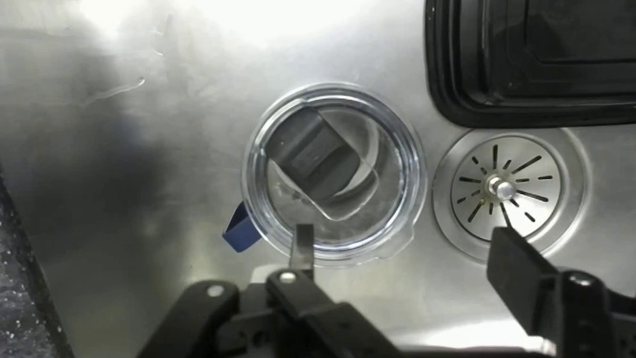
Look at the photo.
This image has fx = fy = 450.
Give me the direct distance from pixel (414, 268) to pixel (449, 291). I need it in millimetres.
The distance is about 37 millimetres.
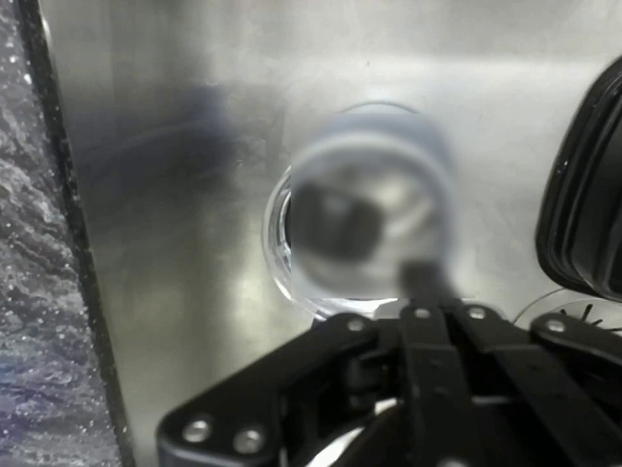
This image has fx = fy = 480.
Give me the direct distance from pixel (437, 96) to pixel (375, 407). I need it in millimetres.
The distance is about 213 millimetres.
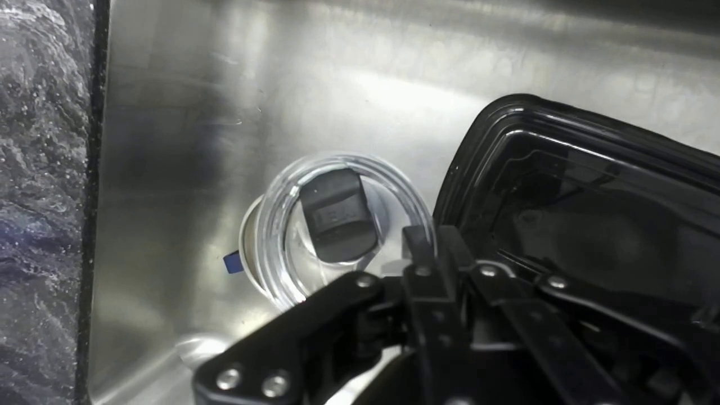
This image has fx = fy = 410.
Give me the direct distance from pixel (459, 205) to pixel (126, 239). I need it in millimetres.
The distance is about 270 millimetres.
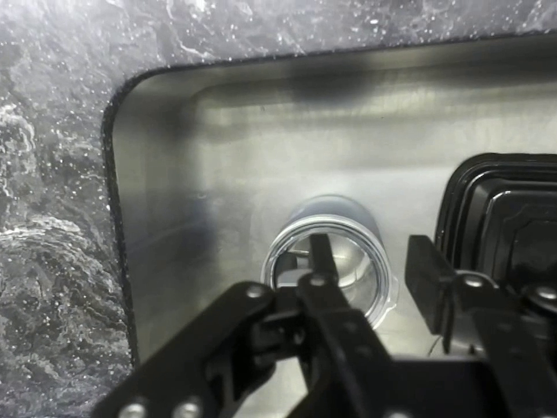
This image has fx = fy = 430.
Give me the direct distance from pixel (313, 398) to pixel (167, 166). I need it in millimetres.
The distance is about 306 millimetres.
